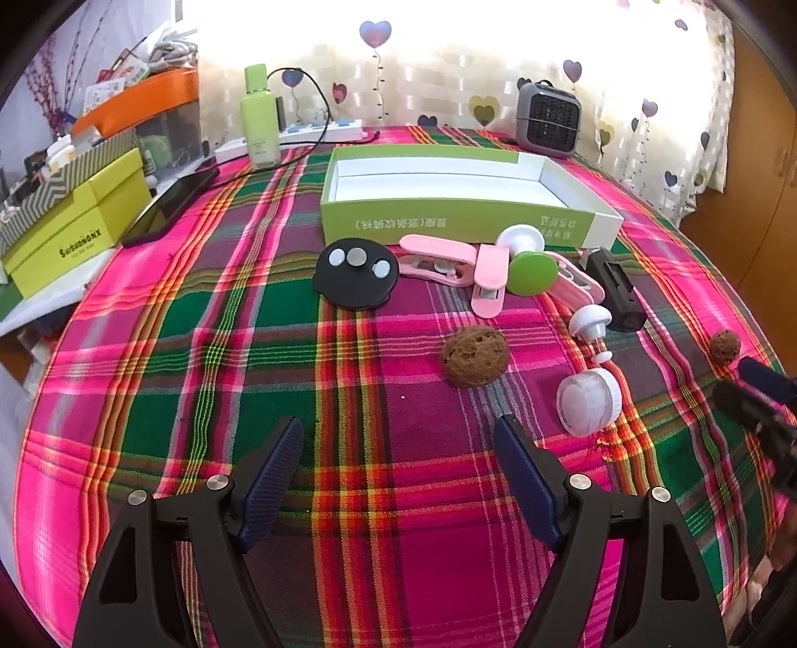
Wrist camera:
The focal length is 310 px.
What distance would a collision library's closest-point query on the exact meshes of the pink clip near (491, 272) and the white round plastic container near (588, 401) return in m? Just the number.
0.054
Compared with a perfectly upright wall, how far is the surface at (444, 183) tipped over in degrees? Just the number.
88
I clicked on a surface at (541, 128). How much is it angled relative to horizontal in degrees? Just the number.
84
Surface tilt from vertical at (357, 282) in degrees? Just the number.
58
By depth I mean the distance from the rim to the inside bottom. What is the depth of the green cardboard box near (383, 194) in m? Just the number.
0.035
